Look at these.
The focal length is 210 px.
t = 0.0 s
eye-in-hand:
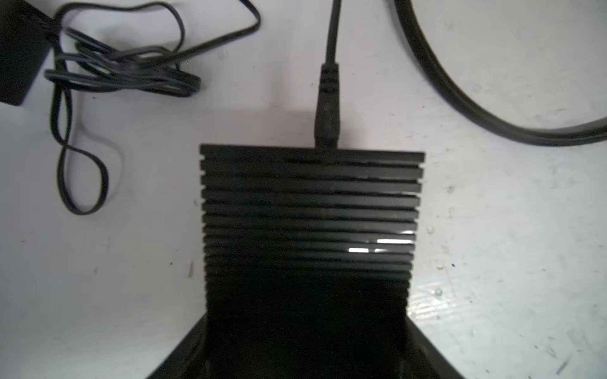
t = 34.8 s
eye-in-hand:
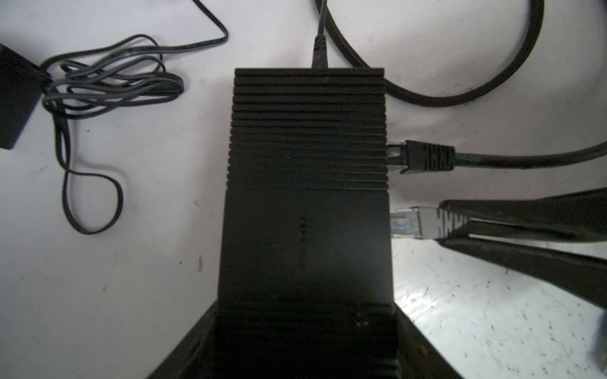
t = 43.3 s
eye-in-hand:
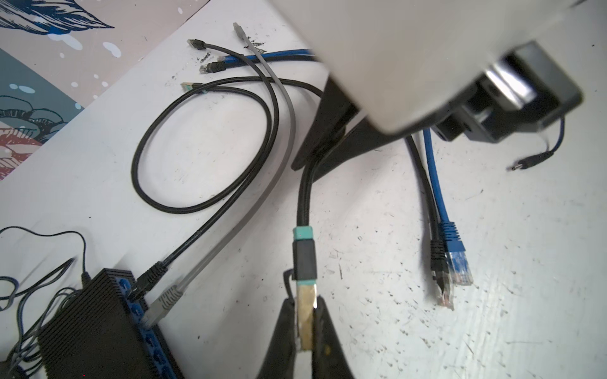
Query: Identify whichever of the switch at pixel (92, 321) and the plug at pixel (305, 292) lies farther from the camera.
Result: switch
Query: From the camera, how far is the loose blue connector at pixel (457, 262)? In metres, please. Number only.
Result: 0.157
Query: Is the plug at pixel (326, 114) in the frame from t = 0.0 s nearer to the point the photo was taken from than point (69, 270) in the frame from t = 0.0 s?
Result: yes
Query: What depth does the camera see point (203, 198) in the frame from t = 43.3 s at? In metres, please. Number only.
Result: 0.239
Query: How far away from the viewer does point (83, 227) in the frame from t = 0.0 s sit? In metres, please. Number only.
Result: 0.113
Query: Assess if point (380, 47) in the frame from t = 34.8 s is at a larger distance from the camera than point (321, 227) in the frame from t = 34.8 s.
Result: yes
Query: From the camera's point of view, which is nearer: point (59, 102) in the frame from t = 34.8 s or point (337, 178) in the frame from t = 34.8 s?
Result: point (337, 178) in the frame from t = 34.8 s
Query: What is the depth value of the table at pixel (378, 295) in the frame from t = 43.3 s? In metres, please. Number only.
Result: 0.166
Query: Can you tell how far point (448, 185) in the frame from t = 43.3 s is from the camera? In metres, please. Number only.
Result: 0.194
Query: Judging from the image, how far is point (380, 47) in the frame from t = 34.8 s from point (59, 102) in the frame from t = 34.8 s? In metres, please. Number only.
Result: 0.203
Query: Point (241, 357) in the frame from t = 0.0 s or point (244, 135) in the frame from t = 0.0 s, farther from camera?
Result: point (244, 135) in the frame from t = 0.0 s
